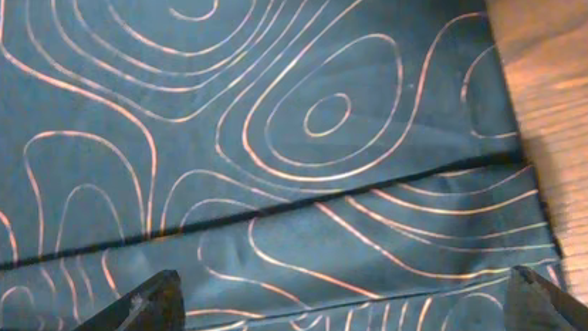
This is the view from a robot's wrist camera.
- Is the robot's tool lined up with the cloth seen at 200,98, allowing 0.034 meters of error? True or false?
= False.
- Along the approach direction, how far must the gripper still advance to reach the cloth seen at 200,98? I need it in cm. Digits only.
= 15
